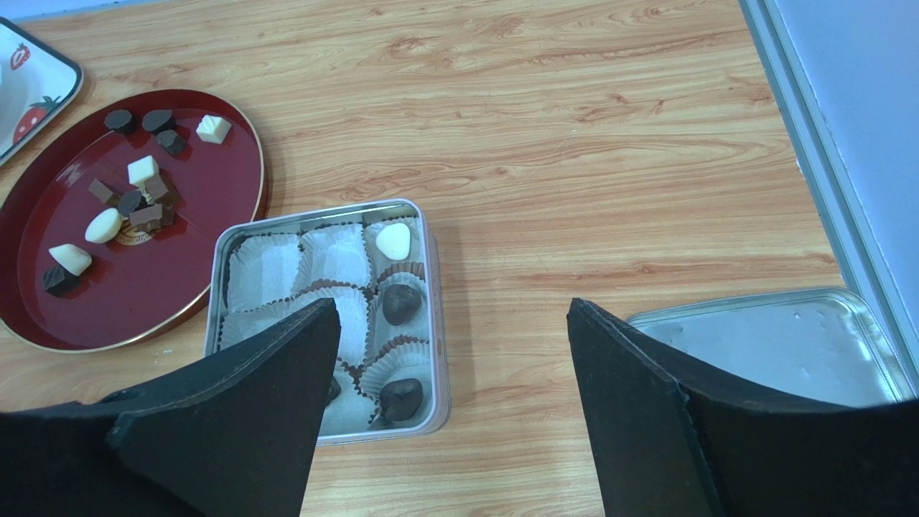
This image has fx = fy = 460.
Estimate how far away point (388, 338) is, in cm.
37.0
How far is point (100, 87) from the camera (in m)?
0.581
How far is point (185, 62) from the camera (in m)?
0.576
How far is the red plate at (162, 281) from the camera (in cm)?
45.5
